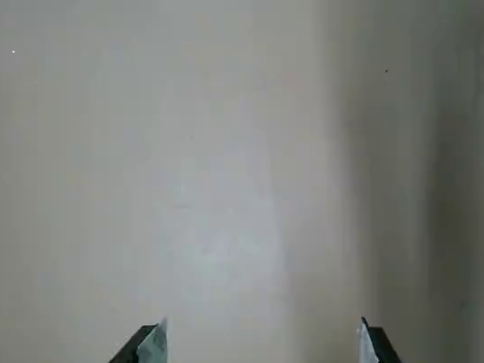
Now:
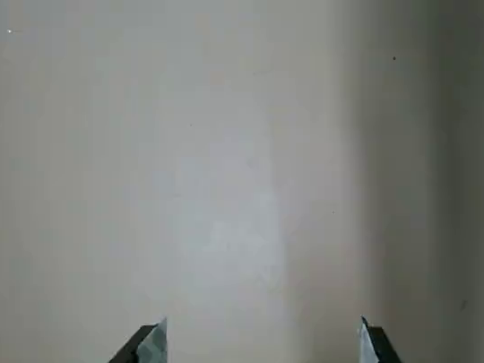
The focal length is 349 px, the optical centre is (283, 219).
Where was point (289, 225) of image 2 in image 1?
[287, 230]
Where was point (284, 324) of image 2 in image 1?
[283, 329]
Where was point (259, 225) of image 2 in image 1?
[258, 230]
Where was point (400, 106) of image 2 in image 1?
[393, 113]
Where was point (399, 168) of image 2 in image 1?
[393, 174]
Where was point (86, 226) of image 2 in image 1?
[87, 234]
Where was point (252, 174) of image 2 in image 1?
[250, 181]
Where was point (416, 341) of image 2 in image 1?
[413, 343]
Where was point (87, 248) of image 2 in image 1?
[87, 256]
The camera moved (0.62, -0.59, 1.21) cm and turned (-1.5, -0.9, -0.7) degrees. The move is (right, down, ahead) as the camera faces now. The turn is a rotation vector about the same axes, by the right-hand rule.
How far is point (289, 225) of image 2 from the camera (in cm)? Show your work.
In image 1: (287, 230)
Lens distortion: small
With the camera's turn undone = (287, 230) rotated by (1.5, 0.9, 0.7) degrees = (292, 221)
Shift in y = 221 - 225 = -4 px, too small to triangulate
Estimated depth ≈ 54.4 cm
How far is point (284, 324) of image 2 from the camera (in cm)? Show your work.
In image 1: (283, 329)
Lens distortion: small
With the camera's turn undone = (283, 329) rotated by (1.5, 0.9, 0.7) degrees = (287, 319)
Shift in y = 319 - 324 = -5 px, too small to triangulate
Estimated depth ≈ 59.2 cm
